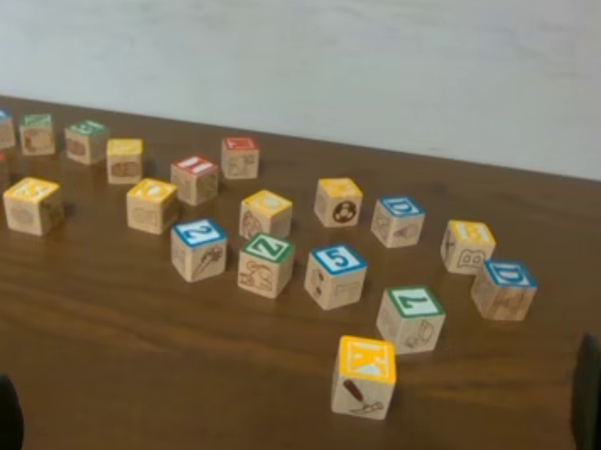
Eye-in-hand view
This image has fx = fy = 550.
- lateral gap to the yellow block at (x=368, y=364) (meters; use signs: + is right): 0.042
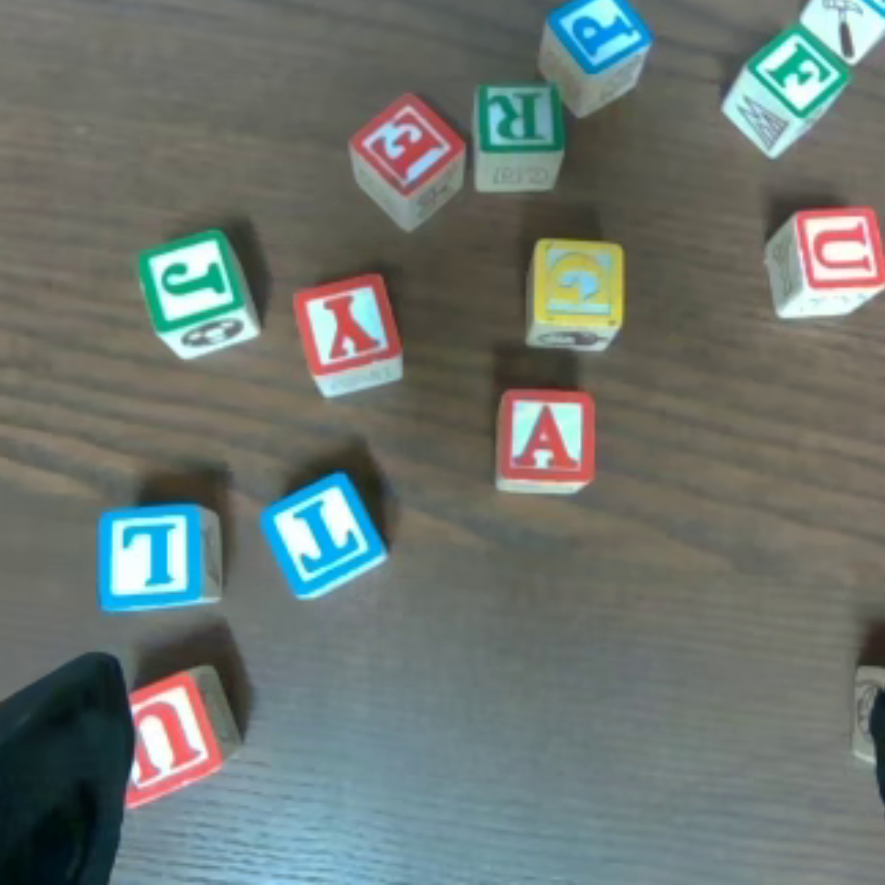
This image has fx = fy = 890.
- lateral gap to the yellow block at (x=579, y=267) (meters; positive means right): 0.028
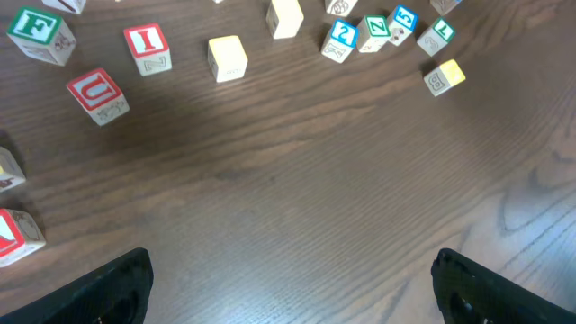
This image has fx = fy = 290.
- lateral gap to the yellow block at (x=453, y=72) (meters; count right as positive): 0.205
